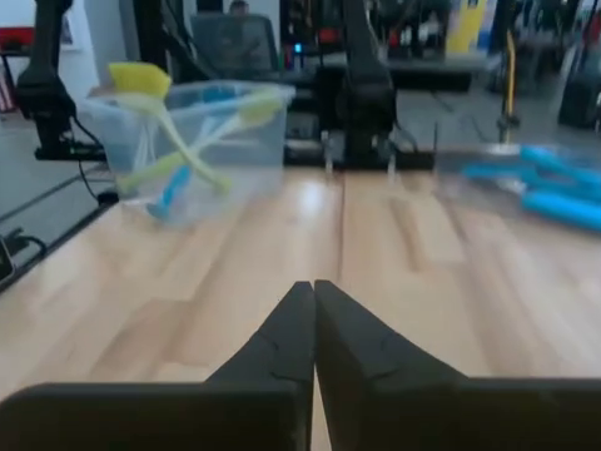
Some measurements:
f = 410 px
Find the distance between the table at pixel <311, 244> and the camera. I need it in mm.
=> 480
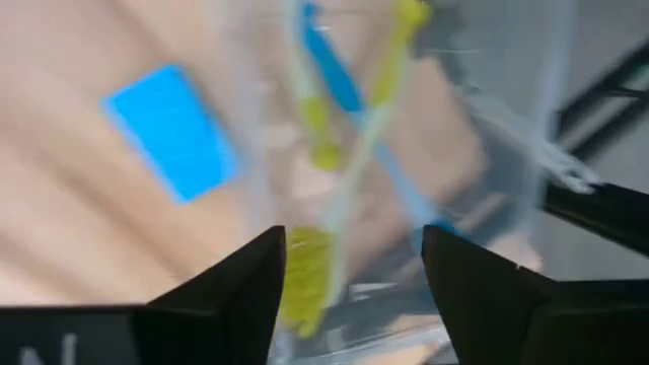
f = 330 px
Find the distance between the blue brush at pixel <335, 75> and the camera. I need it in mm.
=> 262
